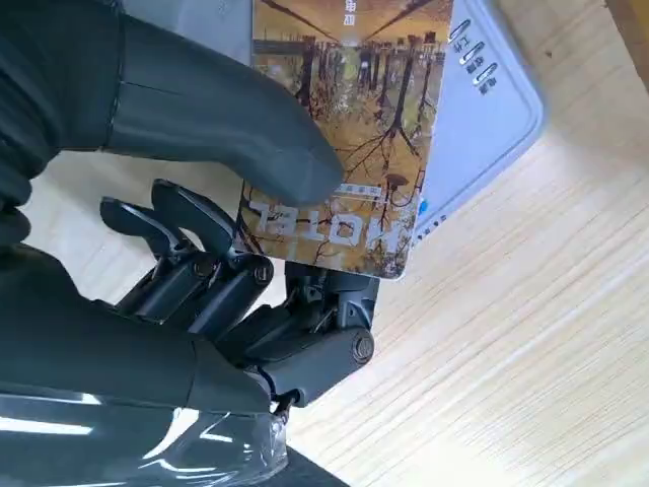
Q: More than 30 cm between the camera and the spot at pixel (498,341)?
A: no
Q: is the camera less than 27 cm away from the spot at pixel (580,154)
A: yes
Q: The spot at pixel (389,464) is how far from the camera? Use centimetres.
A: about 25 cm
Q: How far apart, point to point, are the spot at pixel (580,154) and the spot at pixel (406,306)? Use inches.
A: about 4 in
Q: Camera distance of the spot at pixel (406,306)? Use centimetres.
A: about 20 cm
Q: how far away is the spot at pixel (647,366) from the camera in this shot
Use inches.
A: about 10 in
